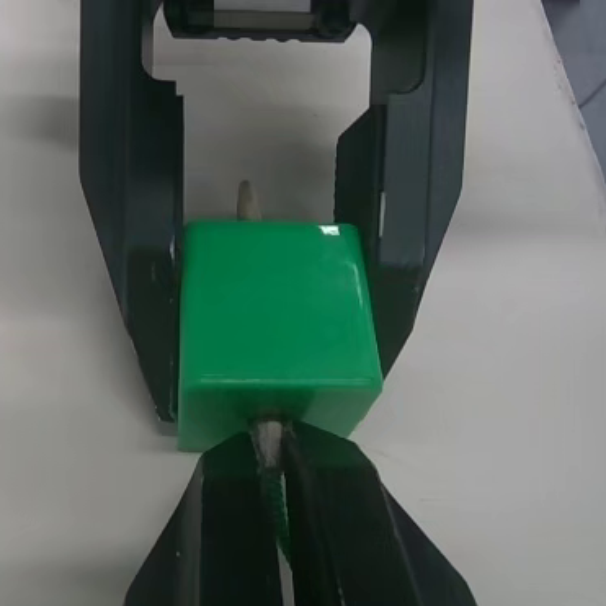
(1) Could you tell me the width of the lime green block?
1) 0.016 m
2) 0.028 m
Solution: 2
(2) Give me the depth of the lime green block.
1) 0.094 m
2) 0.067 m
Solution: 1
